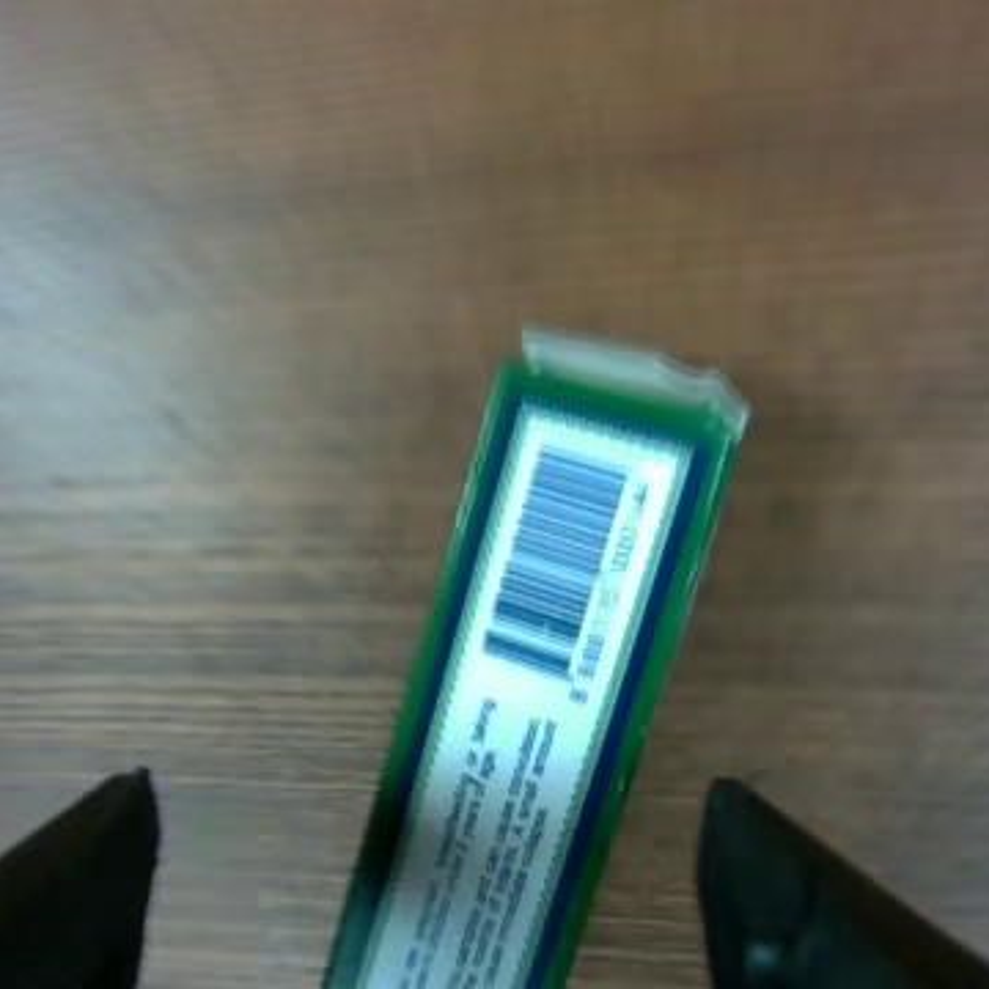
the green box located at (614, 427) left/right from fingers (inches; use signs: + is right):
0.8
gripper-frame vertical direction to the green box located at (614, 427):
up
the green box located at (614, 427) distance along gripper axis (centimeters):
1.4
